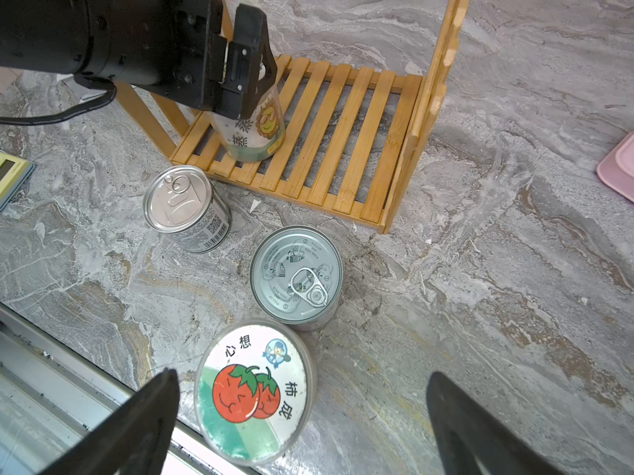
Please identify which of the sun jar near (253, 132) and the surface at (25, 181) is nearest the camera.
The sun jar near (253, 132)
how about the surface at (308, 108), is it farther than 580 millimeters from the camera
Reply YES or NO.
NO
Figure out the depth difference between the surface at (587, 57) and the closer surface at (579, 383)
Measure in millimeters.
128 millimeters
What distance separates the surface at (575, 261) from the camera (millimeters)?
283 millimeters
Which is further into the scene, the surface at (226, 405) or the surface at (453, 374)?
The surface at (453, 374)
